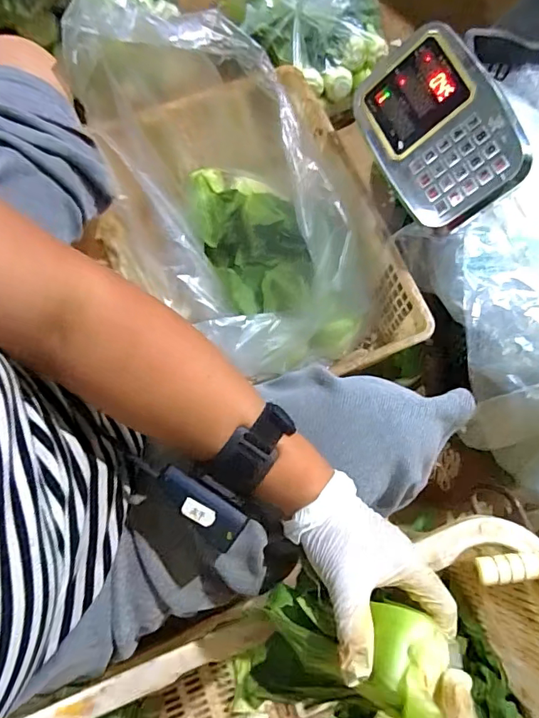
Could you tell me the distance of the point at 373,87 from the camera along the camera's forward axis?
1.992 ft

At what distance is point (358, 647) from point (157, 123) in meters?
0.711

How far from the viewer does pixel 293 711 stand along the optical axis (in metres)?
0.706

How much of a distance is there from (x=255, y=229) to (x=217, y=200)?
0.095 meters

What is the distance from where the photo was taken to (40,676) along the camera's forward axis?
15.45 inches

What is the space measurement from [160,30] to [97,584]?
523 mm

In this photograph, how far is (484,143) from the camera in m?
0.528

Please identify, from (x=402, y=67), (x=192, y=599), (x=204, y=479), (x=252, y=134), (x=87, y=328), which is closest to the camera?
(x=87, y=328)

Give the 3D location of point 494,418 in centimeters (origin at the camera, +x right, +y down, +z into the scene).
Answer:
(31.9, 8.2, 62.3)

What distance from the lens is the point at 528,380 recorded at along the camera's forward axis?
0.579 meters

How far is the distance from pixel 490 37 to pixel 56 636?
986mm

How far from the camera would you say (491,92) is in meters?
0.520

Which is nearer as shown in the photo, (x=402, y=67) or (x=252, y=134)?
(x=402, y=67)

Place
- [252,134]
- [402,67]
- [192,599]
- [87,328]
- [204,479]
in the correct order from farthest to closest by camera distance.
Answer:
[252,134]
[402,67]
[192,599]
[204,479]
[87,328]

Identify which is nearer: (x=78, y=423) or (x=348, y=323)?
(x=78, y=423)

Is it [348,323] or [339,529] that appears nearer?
[339,529]

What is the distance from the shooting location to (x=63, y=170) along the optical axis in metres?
0.537

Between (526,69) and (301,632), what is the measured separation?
91.4 centimetres

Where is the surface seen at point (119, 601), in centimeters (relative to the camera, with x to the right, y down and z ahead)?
(-11.3, 19.3, 39.7)

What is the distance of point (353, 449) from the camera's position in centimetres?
36.2

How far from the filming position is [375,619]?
29.7cm

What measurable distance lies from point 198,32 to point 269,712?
892mm

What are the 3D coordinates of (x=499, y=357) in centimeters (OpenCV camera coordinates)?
(30.7, -0.2, 58.8)
